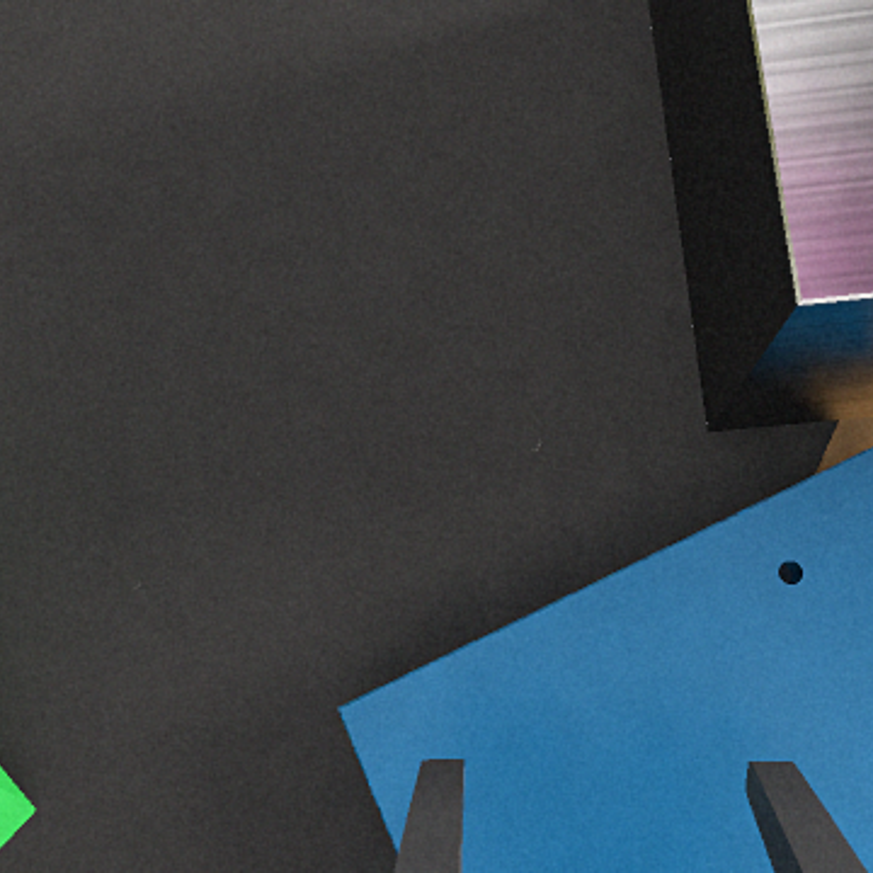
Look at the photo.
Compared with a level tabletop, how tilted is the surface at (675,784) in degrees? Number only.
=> 0
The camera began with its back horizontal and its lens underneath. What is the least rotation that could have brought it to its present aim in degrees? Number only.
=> 15
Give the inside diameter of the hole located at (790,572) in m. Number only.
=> 0.005
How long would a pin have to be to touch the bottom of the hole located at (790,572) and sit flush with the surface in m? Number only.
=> 0.008
